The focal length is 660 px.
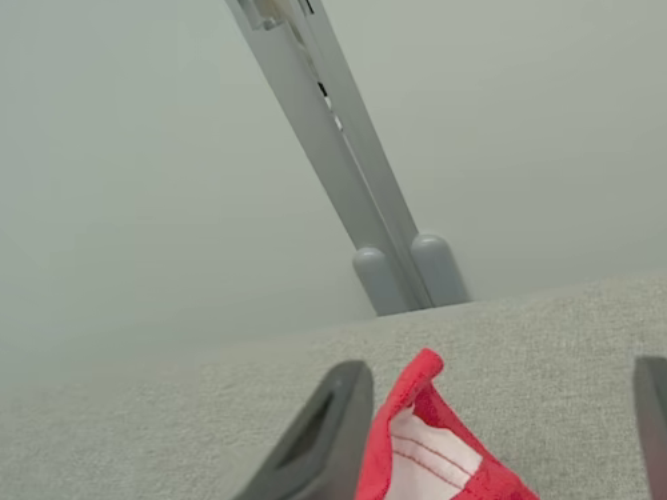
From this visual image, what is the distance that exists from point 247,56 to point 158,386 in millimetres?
335

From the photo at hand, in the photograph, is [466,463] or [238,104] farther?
[238,104]

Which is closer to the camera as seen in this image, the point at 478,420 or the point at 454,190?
the point at 478,420

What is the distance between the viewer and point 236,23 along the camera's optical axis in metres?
0.615

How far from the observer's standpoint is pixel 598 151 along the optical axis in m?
0.574

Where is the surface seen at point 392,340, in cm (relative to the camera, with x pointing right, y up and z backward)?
(3.2, -4.8, -35.1)

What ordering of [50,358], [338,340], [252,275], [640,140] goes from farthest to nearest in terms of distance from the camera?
[50,358] → [252,275] → [640,140] → [338,340]

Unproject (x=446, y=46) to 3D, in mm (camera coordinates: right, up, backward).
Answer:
(97, 172, -566)

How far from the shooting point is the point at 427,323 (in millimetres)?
354

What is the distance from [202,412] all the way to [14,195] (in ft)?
1.732

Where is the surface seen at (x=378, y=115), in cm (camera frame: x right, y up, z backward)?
(4.4, 12.3, -62.2)

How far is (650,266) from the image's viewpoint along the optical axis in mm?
619

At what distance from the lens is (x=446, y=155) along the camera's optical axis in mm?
623

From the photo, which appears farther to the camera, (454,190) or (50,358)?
(50,358)

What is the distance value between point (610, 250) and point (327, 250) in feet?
0.975

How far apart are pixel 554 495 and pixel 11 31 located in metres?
0.651

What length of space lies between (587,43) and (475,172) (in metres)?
0.153

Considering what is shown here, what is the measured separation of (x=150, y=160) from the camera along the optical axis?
722 millimetres

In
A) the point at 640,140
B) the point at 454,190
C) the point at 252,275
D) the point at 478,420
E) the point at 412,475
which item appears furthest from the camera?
the point at 252,275

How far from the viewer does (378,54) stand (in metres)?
0.590

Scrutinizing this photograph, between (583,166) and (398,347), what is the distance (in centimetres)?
34.0

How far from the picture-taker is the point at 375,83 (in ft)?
1.984

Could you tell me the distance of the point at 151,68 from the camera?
2.173 feet
